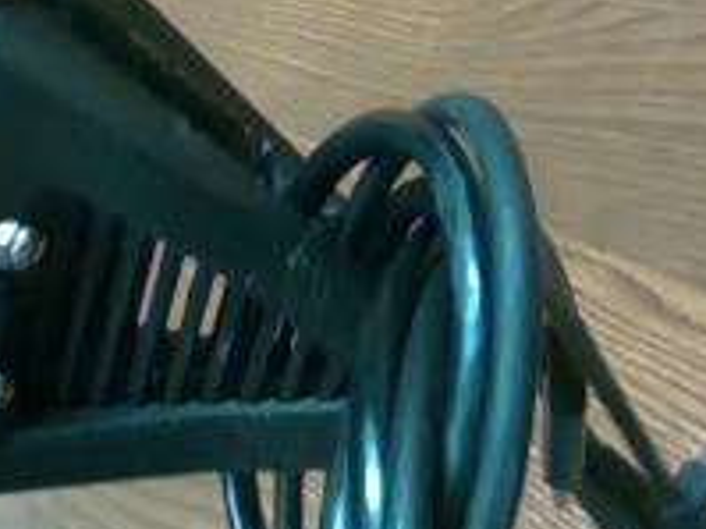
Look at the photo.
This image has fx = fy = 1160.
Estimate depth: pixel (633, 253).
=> 18.7 inches
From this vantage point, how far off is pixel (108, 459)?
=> 5.9 inches
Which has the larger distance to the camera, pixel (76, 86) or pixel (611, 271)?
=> Pixel (611, 271)
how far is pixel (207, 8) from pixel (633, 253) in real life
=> 16.9 inches
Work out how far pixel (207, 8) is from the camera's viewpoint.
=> 31.7 inches
